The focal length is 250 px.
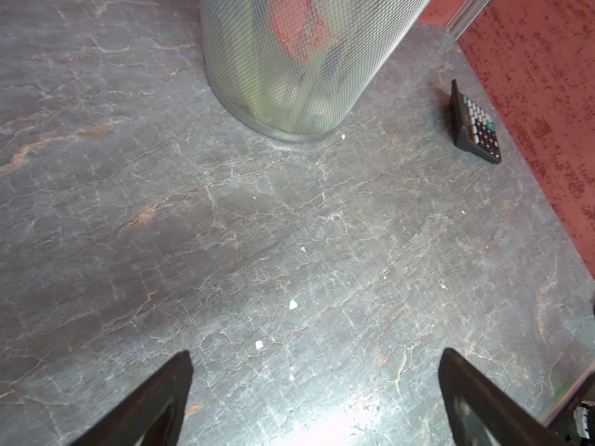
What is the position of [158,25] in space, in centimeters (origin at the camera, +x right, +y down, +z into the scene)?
(-18.0, -24.2, 34.0)

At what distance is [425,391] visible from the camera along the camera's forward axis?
0.28 meters

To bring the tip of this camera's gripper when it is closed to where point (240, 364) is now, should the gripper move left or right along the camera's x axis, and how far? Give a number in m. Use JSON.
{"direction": "left", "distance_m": 0.058}

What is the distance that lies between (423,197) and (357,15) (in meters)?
0.27

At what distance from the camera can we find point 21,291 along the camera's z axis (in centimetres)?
21.3

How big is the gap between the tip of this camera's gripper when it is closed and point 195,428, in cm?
18.3

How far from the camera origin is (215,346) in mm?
236

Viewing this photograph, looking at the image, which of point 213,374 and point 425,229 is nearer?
point 213,374

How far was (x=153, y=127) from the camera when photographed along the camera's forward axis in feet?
0.95

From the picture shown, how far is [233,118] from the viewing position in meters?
0.33

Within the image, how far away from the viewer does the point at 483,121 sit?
0.48 metres

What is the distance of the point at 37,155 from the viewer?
9.78 inches

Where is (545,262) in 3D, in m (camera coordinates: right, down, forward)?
(0.451, 0.067, 0.423)

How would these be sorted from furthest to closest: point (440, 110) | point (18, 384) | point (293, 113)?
point (440, 110), point (293, 113), point (18, 384)

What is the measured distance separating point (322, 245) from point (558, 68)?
0.64 metres

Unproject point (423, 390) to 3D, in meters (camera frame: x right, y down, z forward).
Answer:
(0.144, 0.179, 0.278)

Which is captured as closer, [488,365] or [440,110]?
[488,365]

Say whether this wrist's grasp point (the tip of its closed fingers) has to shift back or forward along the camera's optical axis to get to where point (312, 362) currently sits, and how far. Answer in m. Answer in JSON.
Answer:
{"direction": "forward", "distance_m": 0.161}

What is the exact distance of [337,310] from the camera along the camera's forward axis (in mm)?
281

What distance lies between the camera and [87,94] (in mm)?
282

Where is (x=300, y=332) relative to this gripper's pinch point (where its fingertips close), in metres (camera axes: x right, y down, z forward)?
(-0.002, 0.056, 0.167)

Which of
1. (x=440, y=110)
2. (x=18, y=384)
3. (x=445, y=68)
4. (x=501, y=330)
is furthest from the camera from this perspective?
(x=445, y=68)

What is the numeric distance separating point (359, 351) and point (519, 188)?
0.47m

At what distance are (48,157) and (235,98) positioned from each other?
18.4 centimetres

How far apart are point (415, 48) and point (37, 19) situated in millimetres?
610

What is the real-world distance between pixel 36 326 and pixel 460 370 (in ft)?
0.94

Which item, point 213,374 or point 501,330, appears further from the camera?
point 501,330
